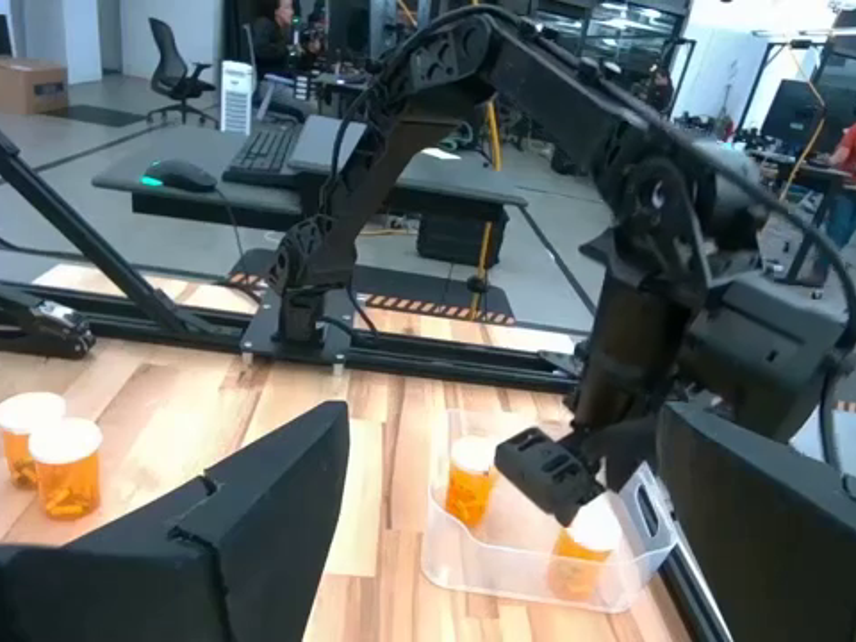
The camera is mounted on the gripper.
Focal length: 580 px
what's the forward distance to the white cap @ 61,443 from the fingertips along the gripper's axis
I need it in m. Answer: About 0.271 m.
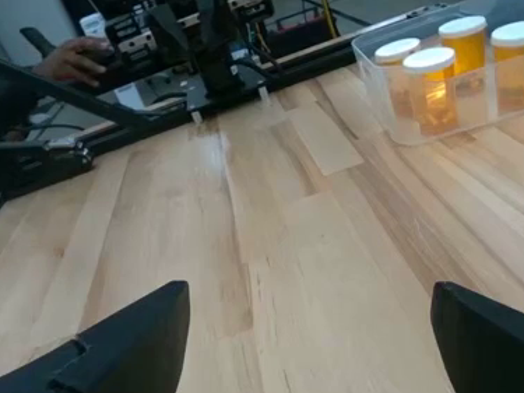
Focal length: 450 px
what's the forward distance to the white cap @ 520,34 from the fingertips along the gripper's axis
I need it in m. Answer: About 0.328 m.
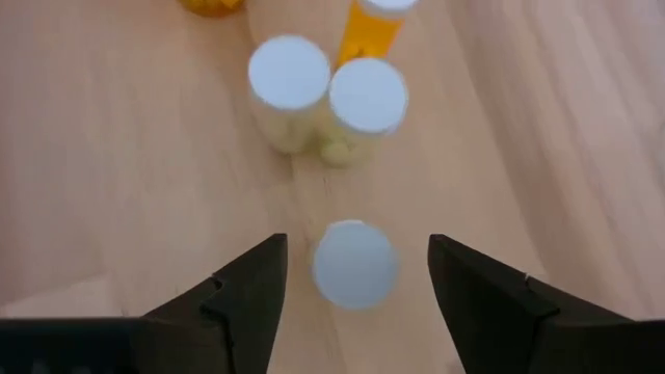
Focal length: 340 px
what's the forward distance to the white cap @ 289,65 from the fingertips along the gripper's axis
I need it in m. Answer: About 0.022 m.
